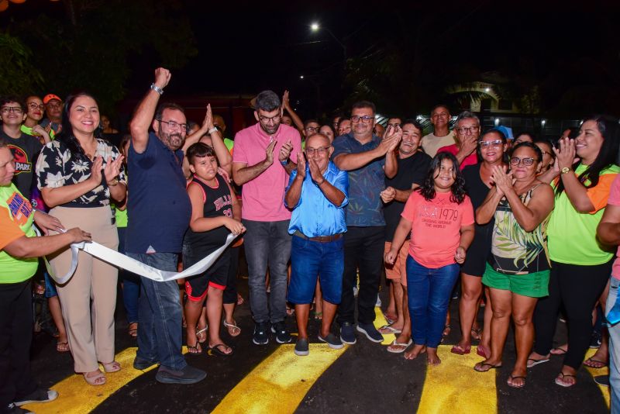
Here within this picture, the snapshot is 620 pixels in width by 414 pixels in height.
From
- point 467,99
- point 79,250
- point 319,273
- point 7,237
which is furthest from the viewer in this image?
point 467,99

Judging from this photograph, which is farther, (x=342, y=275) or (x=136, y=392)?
(x=342, y=275)

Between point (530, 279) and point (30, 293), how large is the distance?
14.4ft

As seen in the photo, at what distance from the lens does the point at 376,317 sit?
18.8 ft

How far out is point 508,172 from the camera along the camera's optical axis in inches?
168

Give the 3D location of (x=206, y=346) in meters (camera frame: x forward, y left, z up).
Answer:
(4.88, 1.16, -1.55)

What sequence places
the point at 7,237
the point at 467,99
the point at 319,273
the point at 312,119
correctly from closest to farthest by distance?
the point at 7,237, the point at 319,273, the point at 312,119, the point at 467,99

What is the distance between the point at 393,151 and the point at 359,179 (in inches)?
18.7

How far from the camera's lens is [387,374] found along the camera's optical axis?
4.28 m

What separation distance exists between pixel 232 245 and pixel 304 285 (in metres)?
0.98

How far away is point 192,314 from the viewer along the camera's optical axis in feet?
15.2

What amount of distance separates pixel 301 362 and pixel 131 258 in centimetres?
200

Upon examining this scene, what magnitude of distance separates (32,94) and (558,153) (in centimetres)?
760

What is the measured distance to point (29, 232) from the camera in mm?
3467

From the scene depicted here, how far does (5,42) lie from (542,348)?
7.94 metres

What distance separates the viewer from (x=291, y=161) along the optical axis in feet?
16.1

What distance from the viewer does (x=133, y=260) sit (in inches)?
155

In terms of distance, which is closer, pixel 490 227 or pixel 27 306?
pixel 27 306

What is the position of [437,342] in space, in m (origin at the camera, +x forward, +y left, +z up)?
(4.48, -1.31, -1.39)

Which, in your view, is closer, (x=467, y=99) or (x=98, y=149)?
(x=98, y=149)

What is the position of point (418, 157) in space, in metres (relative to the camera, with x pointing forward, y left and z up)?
(5.14, -1.27, 0.58)

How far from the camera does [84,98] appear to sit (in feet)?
12.4

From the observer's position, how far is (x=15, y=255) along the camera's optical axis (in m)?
3.24
